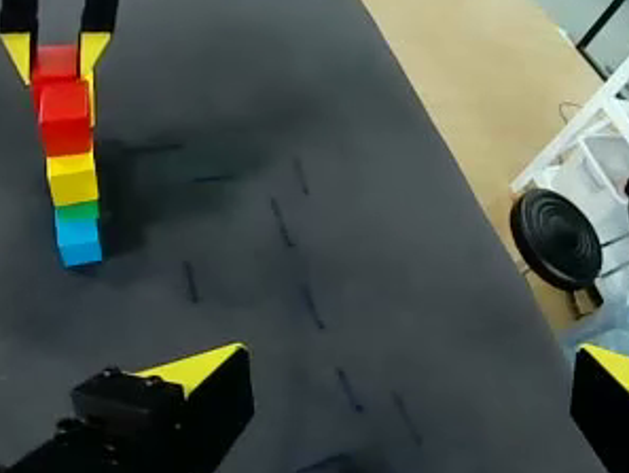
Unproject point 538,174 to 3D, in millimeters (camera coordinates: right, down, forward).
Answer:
(825, -224, 1500)

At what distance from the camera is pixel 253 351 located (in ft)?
1.00

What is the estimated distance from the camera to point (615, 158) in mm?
1329

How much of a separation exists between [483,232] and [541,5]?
10.930 feet

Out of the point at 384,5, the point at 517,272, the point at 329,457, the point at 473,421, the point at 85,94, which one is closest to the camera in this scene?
the point at 85,94

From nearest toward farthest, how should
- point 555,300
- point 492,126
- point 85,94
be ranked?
point 85,94 → point 555,300 → point 492,126

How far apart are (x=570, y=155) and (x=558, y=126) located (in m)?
0.63

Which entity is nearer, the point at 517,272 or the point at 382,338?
the point at 382,338

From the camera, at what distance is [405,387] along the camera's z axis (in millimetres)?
318

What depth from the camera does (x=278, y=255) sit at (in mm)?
348

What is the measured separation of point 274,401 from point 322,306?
8.4cm

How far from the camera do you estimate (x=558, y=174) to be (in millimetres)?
1439

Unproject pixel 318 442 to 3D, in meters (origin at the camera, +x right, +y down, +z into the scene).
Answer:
(-0.004, 0.137, 0.280)

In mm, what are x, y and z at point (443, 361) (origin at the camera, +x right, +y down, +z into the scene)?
(99, 101, 338)

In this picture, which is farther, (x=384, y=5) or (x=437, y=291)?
(x=384, y=5)

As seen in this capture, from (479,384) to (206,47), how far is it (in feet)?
1.39

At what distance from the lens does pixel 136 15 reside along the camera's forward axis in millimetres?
439

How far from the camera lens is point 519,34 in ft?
7.81

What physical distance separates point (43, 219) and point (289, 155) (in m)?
0.22

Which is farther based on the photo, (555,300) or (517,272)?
(555,300)

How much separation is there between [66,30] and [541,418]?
600 millimetres

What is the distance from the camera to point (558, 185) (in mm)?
1439

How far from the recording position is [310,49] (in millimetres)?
496
